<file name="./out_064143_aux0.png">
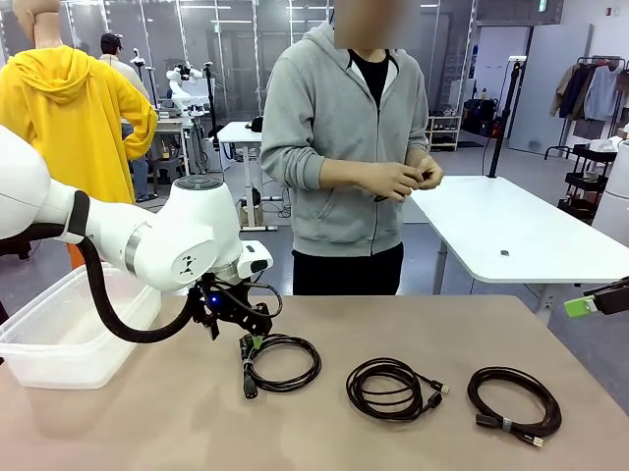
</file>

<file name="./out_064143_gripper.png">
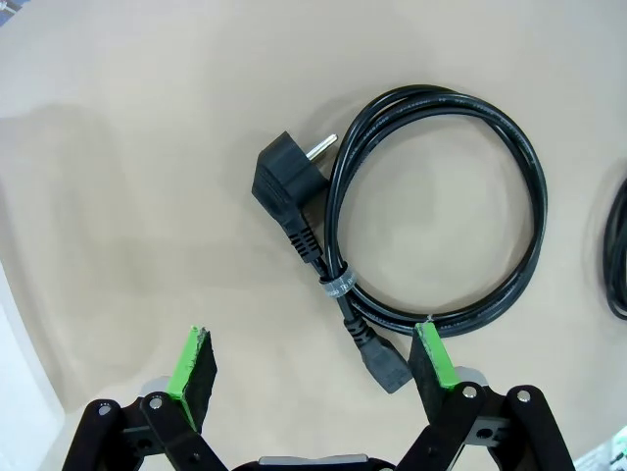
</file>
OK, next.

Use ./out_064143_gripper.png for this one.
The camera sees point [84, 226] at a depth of 209 millimeters.
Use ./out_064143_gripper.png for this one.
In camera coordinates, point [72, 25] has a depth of 179 millimeters.
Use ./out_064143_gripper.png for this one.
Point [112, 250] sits 212 millimeters from the camera.
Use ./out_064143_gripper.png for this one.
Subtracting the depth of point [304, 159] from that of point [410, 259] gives 40 millimeters.
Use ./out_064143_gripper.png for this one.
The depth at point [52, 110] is 192 millimeters.
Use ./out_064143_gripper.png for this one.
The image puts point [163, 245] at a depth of 212 millimeters.
